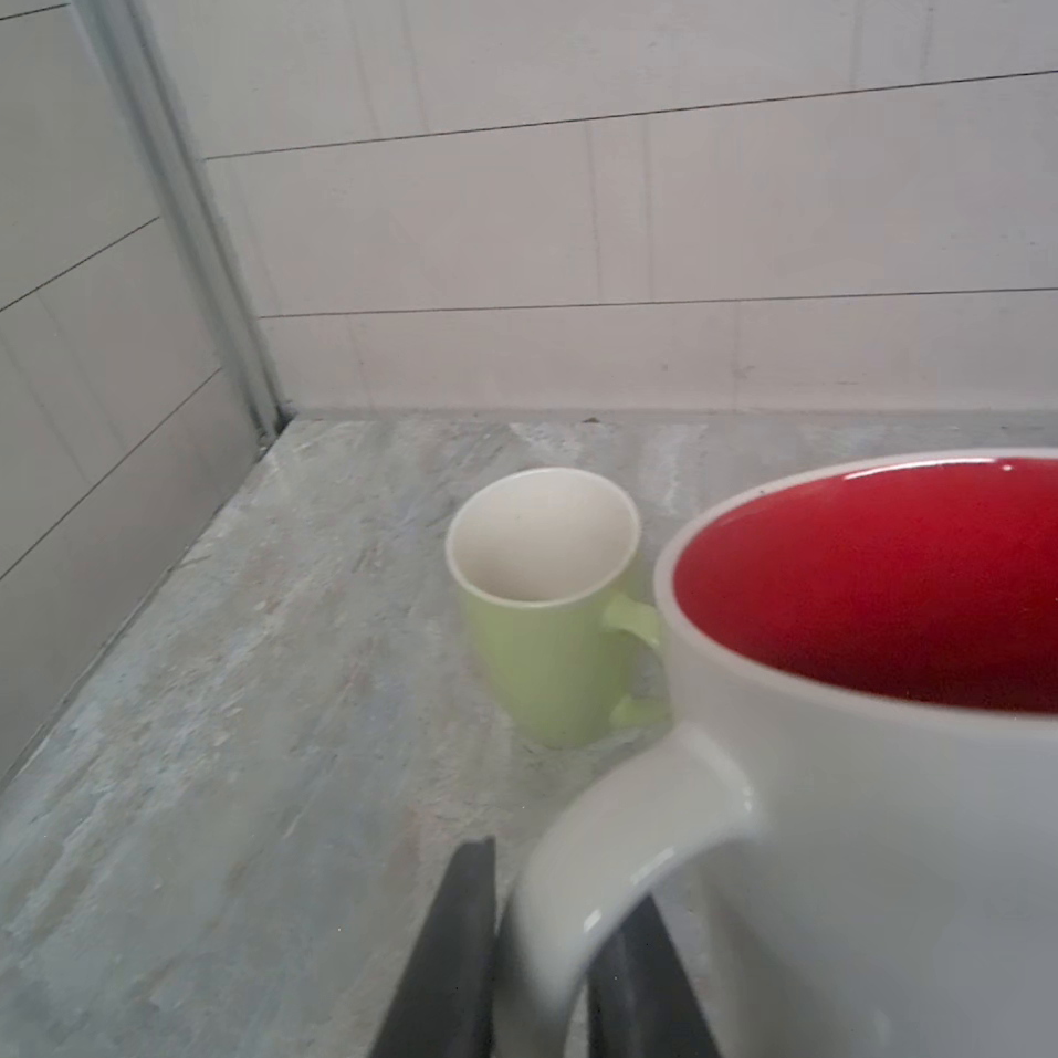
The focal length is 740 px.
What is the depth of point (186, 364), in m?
0.55
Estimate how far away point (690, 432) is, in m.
0.53
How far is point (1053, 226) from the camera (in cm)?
46.3
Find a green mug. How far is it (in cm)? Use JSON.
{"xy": [547, 533], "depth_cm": 35.0}
